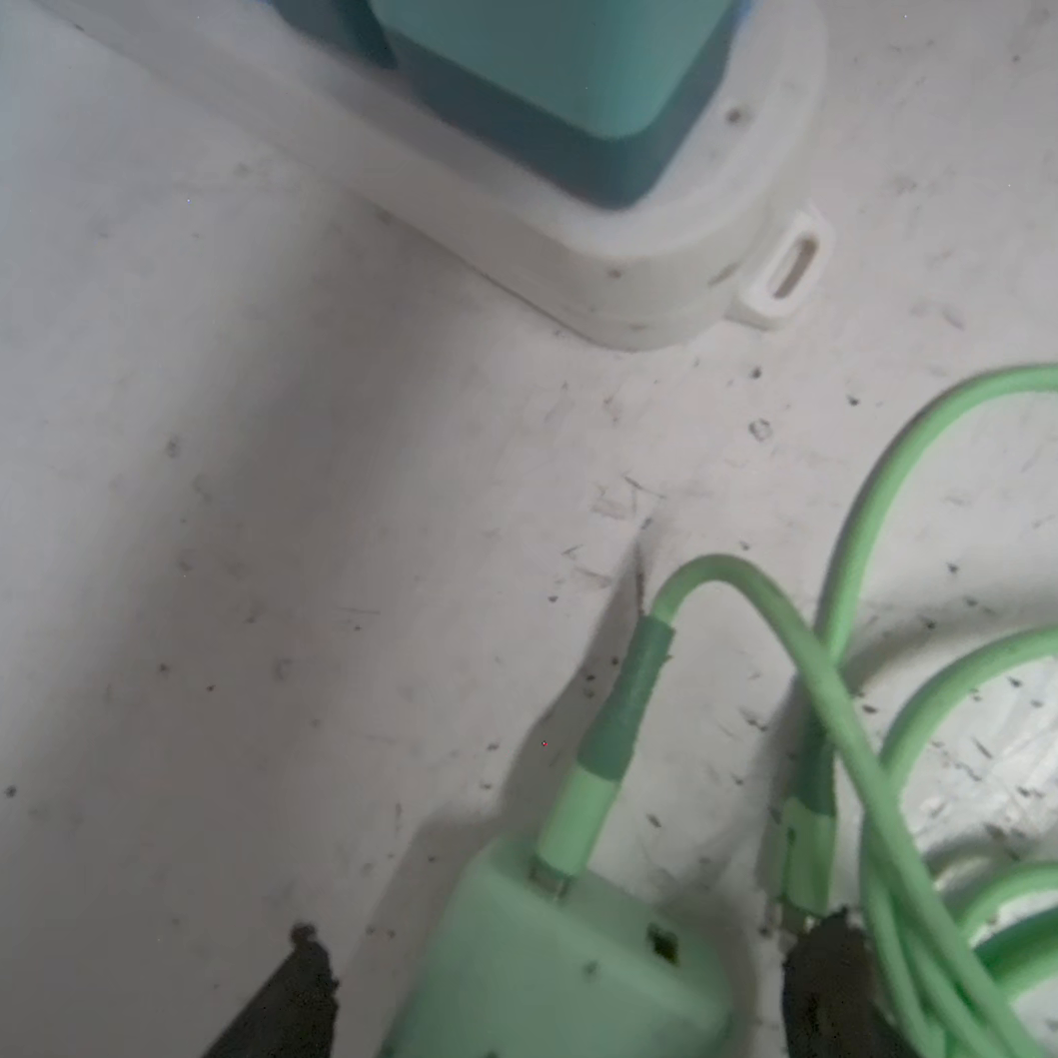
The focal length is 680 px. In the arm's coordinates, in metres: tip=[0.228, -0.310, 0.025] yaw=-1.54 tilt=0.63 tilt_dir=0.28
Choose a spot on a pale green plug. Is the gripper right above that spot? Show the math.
Pale green plug: pixel (551, 1037)
Where the gripper would land: (546, 975)
Offset right in the picture ≈ 0.002 m
Offset up in the picture ≈ -0.004 m
Picture right, in the arm's axes = (cos(yaw), sin(yaw)) = (cos(-1.54), sin(-1.54)) = (0.031, -1.000)
Picture up, in the arm's axes = (-sin(yaw), cos(yaw)) = (1.000, 0.031)
Move = offset right × picture right + offset up × picture up = 0.002 × (0.031, -1.000) + (-0.004) × (1.000, 0.031) = (-0.004, -0.002) m
New position = tip + move = (0.228, -0.310) + (-0.004, -0.002) = (0.224, -0.312) m
Distance to move = √((-0.004)² + (-0.002)²) = 0.004 m
Lined up (within 0.02 m)? 0.004 < 0.02, so yes
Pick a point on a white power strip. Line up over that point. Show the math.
White power strip: pixel (633, 261)
Where the gripper would land: (546, 975)
Offset right in the picture ≈ 0.015 m
Offset up in the picture ≈ 0.092 m
Picture right, in the arm's axes = (cos(yaw), sin(yaw)) = (cos(-1.54), sin(-1.54)) = (0.031, -1.000)
Picture up, in the arm's axes = (-sin(yaw), cos(yaw)) = (1.000, 0.031)
Move = offset right × picture right + offset up × picture up = 0.015 × (0.031, -1.000) + 0.092 × (1.000, 0.031) = (0.092, -0.012) m
New position = tip + move = (0.228, -0.310) + (0.092, -0.012) = (0.320, -0.322) m
Distance to move = √(0.092² + (-0.012)²) = 0.093 m
Lined up before the move (within 0.02 m)? 0.093 ≥ 0.02, so no
